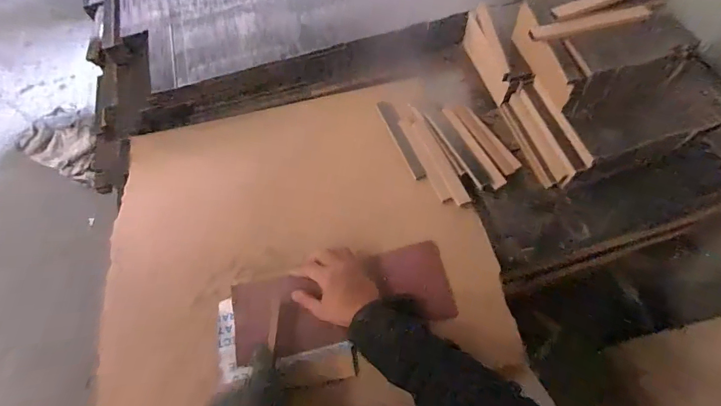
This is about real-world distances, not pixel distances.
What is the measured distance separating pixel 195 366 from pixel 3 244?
3.359 ft

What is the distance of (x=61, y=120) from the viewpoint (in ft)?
4.463

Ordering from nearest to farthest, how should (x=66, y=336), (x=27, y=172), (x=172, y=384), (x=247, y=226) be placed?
1. (x=172, y=384)
2. (x=247, y=226)
3. (x=66, y=336)
4. (x=27, y=172)

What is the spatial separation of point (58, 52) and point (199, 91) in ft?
4.736

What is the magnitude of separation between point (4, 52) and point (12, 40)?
7.4 cm

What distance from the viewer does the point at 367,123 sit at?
0.672 metres

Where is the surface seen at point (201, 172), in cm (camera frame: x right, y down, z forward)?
(-27.9, -5.4, 66.7)

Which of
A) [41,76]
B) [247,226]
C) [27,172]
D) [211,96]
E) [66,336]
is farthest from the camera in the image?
[41,76]

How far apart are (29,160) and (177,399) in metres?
1.312

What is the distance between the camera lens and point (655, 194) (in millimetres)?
594

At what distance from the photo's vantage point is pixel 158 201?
0.649 meters

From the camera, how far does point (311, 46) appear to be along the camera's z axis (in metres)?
0.703

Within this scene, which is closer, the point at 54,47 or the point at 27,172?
the point at 27,172

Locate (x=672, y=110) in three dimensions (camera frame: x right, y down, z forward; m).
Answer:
(0.476, -0.141, 0.561)

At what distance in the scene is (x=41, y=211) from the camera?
119.3 centimetres

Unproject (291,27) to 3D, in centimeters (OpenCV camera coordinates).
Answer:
(-13.1, -33.4, 72.1)

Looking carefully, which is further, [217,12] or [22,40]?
[22,40]

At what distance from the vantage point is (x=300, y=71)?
0.724m

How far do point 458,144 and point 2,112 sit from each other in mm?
1792

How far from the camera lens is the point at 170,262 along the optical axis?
593 mm

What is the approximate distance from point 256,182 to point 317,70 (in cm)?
25.0

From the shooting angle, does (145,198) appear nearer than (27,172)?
Yes

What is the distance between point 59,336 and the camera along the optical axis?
3.782ft
